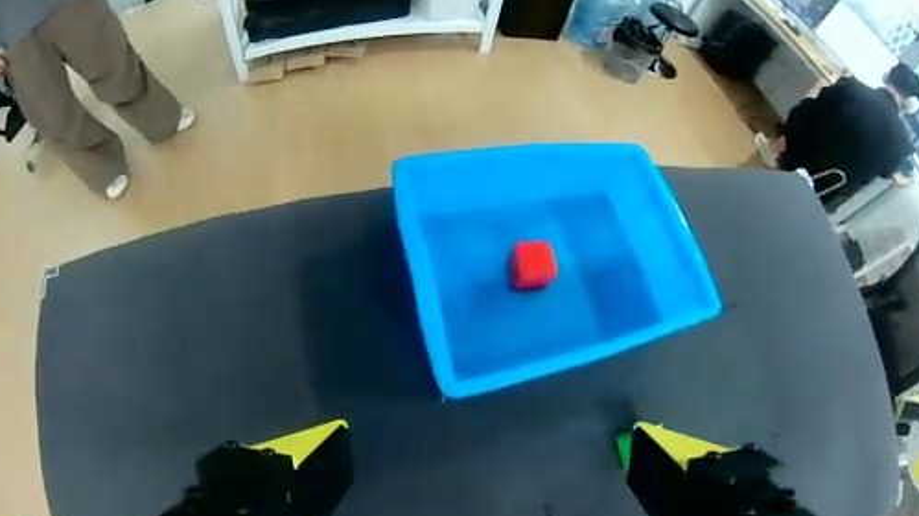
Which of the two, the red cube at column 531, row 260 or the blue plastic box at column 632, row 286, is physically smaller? The red cube.
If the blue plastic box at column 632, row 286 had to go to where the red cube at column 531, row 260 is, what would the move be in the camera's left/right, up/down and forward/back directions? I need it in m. 0.100 meters left, 0.019 meters up, 0.049 meters back.
